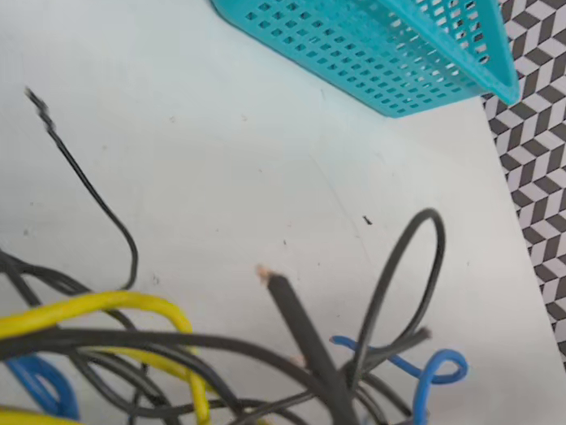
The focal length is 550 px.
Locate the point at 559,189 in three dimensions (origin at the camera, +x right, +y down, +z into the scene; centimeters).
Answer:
(35.6, -2.6, 66.2)

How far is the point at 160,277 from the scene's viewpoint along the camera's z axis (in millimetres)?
285

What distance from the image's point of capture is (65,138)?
283mm

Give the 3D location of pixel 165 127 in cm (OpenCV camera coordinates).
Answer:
(-6.2, -4.1, 32.9)

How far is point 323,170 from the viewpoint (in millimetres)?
415

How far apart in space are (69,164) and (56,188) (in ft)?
0.049

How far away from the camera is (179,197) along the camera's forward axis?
314mm

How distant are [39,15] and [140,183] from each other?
8.7cm

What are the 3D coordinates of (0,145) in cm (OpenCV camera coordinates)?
(-11.8, -2.3, 26.2)

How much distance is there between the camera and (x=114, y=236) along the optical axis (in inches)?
10.96

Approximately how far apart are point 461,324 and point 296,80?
0.777ft

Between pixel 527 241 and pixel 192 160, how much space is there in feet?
1.700

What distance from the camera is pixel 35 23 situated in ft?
0.983

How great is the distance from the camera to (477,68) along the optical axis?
0.405 meters

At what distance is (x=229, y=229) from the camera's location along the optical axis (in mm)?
329

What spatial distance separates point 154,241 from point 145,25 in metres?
0.128

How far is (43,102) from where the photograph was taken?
28.4 centimetres
